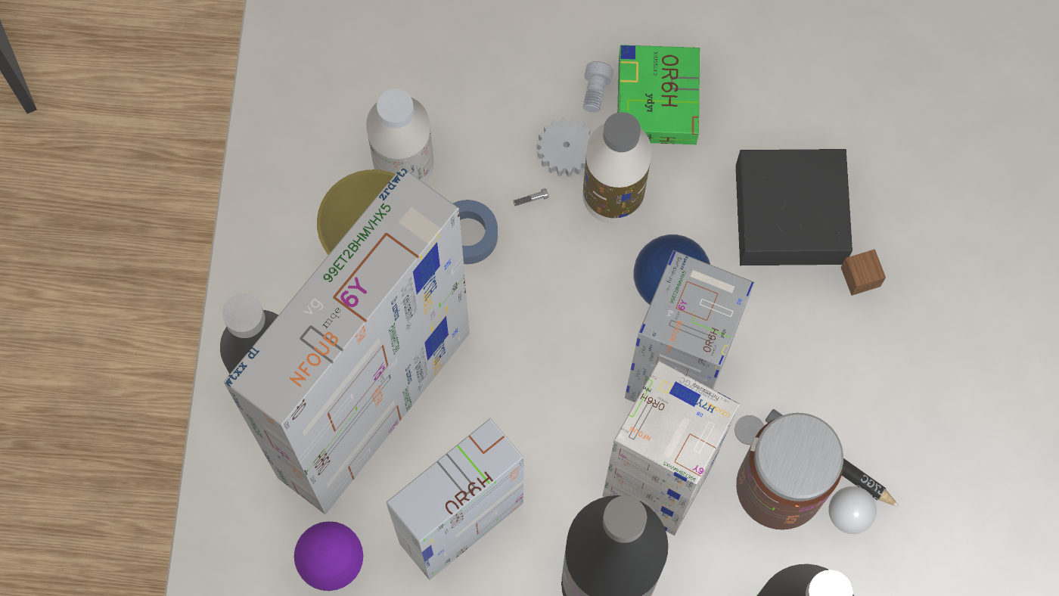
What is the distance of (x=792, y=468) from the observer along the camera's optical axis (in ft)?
5.160

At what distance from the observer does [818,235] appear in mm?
1721

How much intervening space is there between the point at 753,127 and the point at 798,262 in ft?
0.440

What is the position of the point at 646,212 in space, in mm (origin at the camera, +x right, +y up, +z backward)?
(103, 75, -1769)

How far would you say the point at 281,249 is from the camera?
1.757 meters

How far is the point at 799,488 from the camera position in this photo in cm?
156.8

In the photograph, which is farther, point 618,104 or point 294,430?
point 618,104

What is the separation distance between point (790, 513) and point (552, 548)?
20.6cm

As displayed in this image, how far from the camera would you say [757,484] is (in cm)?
158.9

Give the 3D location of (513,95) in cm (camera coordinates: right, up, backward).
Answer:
(-1.5, 18.2, -180.0)

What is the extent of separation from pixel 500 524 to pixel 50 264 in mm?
1101

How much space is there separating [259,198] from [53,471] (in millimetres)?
873

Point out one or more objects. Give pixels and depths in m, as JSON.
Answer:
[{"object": "bolt", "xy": [596, 84], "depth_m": 1.782}, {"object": "gear", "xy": [557, 144], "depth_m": 1.774}]

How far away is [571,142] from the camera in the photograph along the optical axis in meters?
1.774

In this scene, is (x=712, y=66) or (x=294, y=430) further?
(x=712, y=66)

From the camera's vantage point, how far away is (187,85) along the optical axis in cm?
265.8

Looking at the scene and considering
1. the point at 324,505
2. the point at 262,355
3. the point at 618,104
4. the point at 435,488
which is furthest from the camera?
the point at 618,104

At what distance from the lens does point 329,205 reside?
1.672 metres
